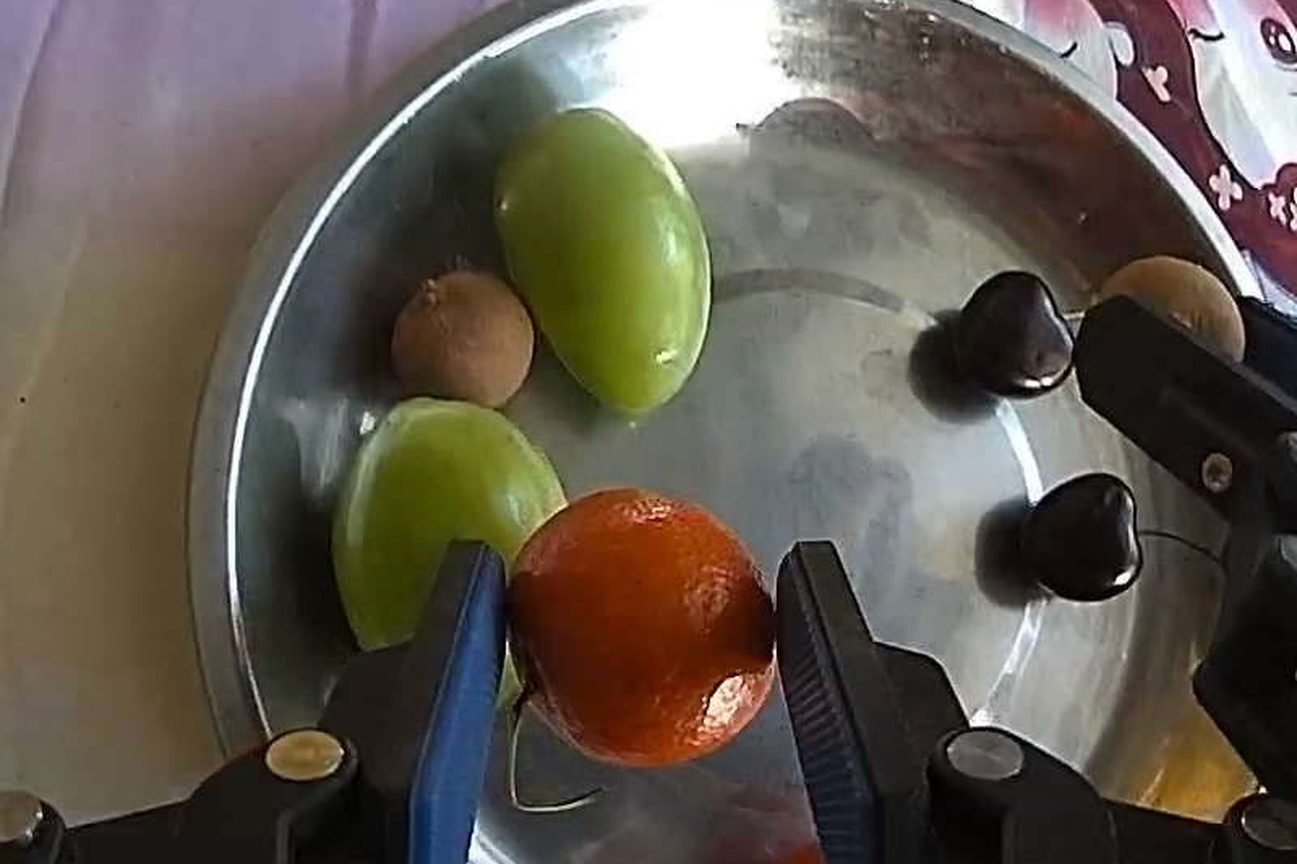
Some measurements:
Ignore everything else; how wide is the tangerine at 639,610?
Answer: The tangerine at 639,610: about 1.2 in.
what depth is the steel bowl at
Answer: 8.9 in, roughly.
